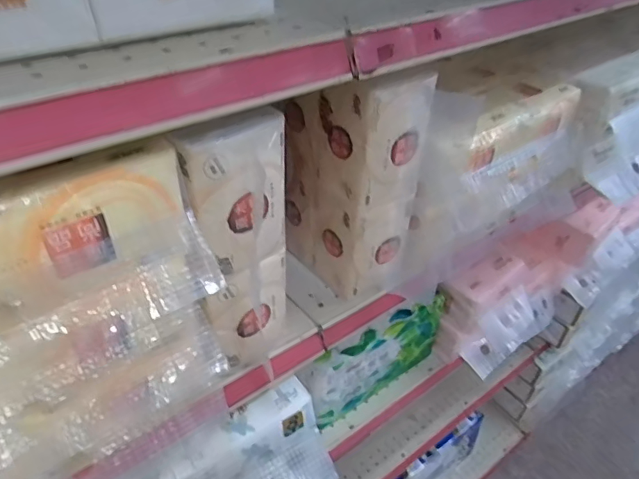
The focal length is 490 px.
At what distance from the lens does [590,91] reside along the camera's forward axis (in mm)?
664

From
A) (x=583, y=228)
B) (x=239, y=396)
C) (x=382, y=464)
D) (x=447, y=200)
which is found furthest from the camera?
(x=382, y=464)

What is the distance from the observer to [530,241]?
1.029m

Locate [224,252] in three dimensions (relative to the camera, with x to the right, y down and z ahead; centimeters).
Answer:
(-7.6, 1.0, 39.6)

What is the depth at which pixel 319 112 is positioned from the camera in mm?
488

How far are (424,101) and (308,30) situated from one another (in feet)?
0.504

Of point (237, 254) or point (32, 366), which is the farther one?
point (237, 254)

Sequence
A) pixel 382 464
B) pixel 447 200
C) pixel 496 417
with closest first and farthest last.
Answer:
pixel 447 200, pixel 382 464, pixel 496 417

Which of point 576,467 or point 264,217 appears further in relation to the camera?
point 576,467

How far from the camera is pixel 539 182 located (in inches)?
26.44

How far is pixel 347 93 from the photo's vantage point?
444 mm

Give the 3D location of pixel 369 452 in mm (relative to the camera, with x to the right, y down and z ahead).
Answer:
(110, 473, 1087)

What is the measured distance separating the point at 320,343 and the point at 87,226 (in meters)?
0.317

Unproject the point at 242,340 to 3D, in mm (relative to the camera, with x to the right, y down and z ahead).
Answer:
(-73, 97, 469)

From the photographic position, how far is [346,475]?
3.460 feet

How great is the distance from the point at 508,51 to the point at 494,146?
215mm

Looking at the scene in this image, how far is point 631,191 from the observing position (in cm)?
78.4

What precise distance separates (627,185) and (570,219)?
18.9 cm

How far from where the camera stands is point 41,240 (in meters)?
0.288

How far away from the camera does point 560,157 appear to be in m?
0.692

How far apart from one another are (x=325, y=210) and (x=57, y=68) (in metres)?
0.321

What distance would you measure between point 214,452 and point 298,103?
0.361 m

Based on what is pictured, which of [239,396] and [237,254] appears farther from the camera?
[239,396]
